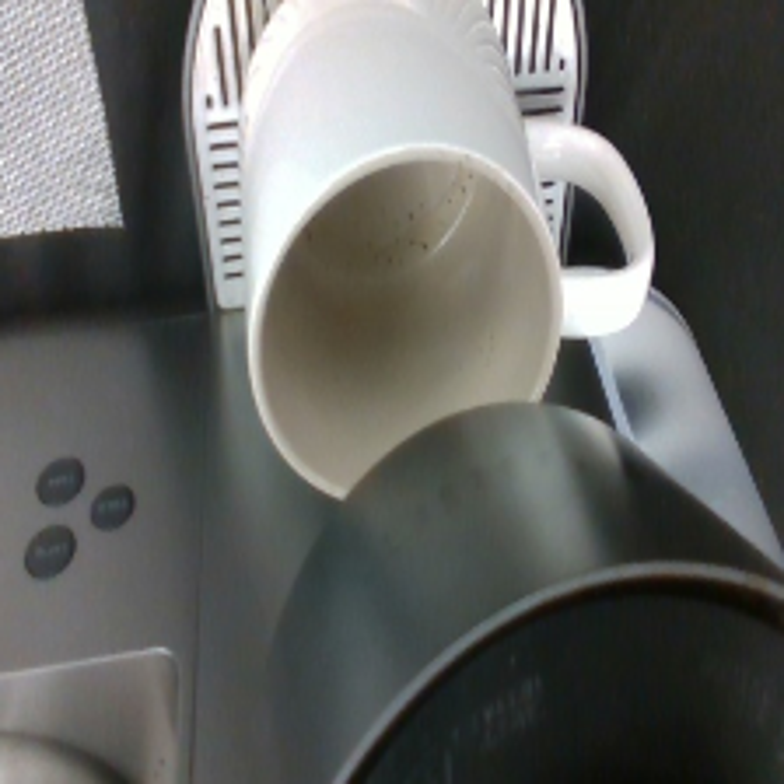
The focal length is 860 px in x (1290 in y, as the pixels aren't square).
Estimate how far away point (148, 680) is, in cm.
27.2
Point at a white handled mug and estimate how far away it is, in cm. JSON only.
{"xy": [404, 267], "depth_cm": 34.0}
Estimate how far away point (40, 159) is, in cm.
33.7
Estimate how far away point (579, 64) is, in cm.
32.5
